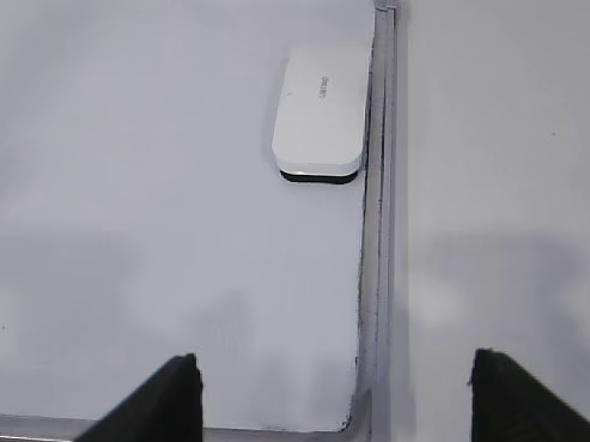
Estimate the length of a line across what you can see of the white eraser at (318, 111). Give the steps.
Actual size ~ 6.5 cm
Edge pixels: (278, 109), (365, 115)
Size in pixels = sqrt((365 - 278)**2 + (115 - 109)**2) = 87 px
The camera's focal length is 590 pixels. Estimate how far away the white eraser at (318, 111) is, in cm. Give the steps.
Depth = focal length * actual size / size in pixels = 590 * 6.5 / 87 = 44.1 cm
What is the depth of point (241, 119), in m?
0.445
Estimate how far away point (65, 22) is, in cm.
51.7
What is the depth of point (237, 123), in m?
0.442
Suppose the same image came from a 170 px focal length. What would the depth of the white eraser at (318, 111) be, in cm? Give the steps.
Depth = focal length * actual size / size in pixels = 170 * 6.5 / 87 = 12.7 cm
